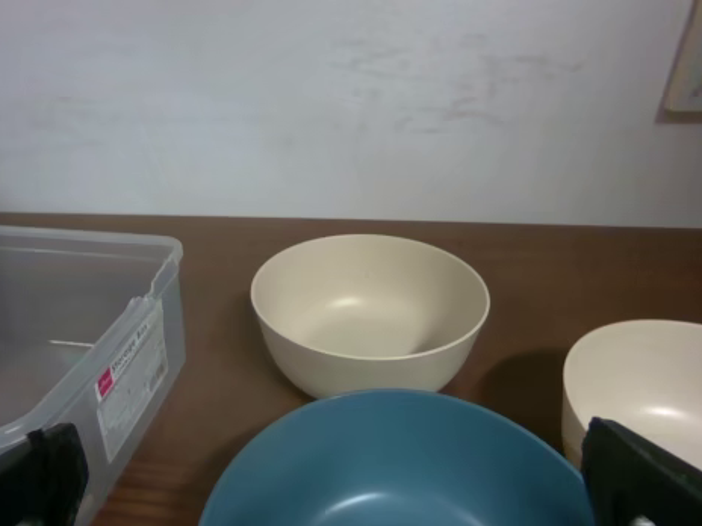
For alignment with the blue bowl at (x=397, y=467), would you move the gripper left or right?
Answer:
Right
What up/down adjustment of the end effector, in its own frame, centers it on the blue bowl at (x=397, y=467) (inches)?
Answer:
Down 5.3 in
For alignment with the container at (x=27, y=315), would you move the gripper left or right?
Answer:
Left
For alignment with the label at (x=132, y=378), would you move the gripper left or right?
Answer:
Left
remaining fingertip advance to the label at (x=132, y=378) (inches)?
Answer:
6.3 in
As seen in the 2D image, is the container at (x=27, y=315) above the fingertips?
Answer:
Yes
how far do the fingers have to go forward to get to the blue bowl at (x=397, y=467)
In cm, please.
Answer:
12.4 cm
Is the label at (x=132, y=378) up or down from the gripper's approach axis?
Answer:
Down
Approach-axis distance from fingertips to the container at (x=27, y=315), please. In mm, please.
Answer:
266 mm
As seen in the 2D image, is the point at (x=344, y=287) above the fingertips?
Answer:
Yes
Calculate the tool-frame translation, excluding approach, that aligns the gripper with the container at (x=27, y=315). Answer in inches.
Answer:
Left 9.3 in, then down 4.8 in
